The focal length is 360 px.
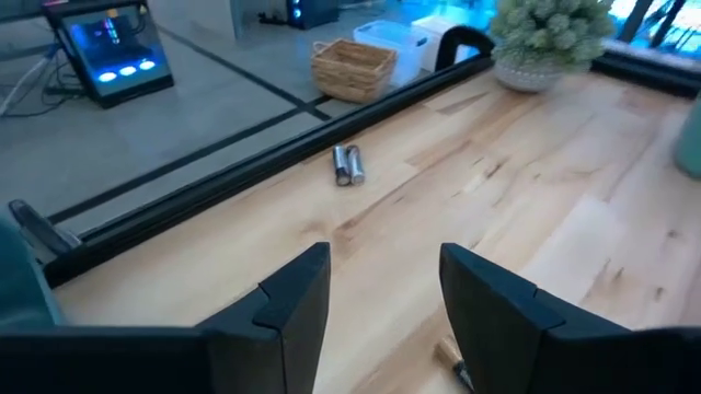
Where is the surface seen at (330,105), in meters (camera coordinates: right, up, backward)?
(-0.146, 0.579, -2.170)

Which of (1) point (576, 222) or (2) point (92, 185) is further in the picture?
(2) point (92, 185)

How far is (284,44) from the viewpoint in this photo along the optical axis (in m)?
2.93

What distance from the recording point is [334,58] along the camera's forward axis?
229.6 cm

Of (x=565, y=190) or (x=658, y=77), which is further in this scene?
(x=658, y=77)

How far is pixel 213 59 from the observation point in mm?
2669

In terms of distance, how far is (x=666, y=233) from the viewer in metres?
0.30

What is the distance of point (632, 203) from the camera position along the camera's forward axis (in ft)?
1.09

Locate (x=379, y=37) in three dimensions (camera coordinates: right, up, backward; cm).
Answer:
(17.2, 109.7, -238.4)

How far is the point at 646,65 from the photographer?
0.54 metres

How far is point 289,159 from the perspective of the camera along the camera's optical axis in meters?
0.36

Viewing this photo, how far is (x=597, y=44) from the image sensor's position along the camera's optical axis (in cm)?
41.1

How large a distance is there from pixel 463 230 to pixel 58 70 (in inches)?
113.23

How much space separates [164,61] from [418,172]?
8.132 feet

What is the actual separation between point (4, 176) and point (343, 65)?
1765 millimetres

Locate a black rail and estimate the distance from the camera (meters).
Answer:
[274,153], 0.355 meters

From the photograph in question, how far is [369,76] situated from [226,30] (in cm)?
165.3

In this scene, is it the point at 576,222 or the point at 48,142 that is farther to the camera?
the point at 48,142
